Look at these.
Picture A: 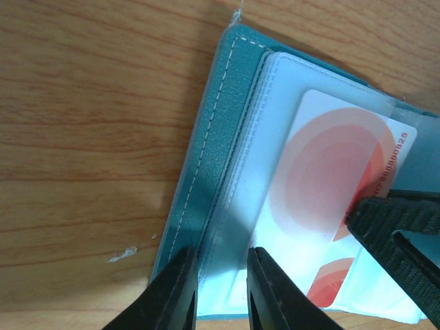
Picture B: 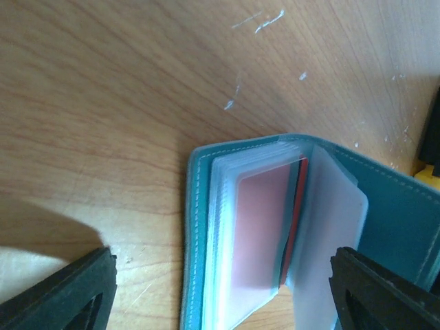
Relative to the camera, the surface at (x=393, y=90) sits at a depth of 236 millimeters.
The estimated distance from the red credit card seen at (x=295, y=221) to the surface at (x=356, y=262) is 71 millimeters.
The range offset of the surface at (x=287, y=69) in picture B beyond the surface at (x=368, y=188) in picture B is 24 millimeters.
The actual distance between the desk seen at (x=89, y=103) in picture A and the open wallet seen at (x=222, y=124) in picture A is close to 38 millimeters.
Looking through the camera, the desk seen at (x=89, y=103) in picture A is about 72 millimeters away.
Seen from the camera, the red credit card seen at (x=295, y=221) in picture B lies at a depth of 148 millimeters.
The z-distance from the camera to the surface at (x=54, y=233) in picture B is 82 millimeters.
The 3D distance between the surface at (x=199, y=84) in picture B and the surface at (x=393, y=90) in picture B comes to 214 millimeters.
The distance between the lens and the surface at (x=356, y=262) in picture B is 77 millimeters.
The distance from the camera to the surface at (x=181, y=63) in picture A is 78 millimeters.
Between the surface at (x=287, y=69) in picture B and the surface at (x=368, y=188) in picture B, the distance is 67 millimeters.
